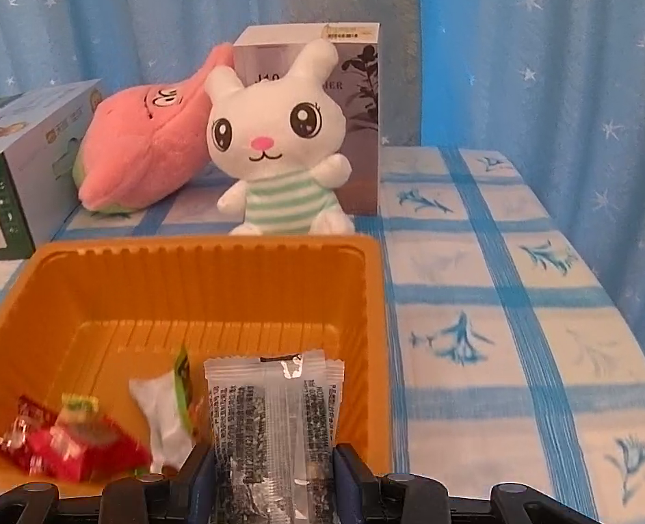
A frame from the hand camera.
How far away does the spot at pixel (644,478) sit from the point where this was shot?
About 10.7 inches.
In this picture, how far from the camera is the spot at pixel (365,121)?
Depth: 18.6 inches.
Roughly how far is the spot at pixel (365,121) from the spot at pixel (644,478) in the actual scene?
Looks like 15.0 inches.
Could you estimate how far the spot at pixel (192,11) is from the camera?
I'd estimate 27.1 inches.
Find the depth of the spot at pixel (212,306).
Looks like 15.1 inches.
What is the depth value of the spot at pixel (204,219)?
21.2 inches or so.
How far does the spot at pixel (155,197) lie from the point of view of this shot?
Maybe 21.1 inches.
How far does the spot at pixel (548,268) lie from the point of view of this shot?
Roughly 17.7 inches from the viewpoint.
